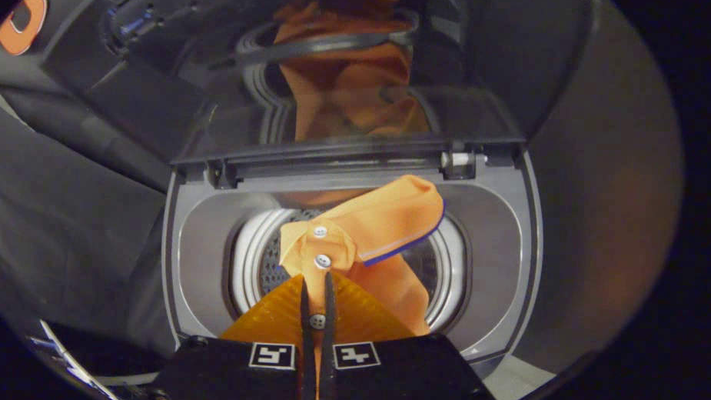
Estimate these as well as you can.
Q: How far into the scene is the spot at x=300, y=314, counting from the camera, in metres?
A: about 0.101 metres
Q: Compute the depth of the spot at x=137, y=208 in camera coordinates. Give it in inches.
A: about 30.4 inches
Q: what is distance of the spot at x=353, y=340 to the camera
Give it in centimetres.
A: about 8.4 centimetres
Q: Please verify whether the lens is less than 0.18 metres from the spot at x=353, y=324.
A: yes
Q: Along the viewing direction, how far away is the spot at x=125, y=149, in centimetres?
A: about 56.9 centimetres
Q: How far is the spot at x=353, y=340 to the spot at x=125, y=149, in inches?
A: about 38.2 inches
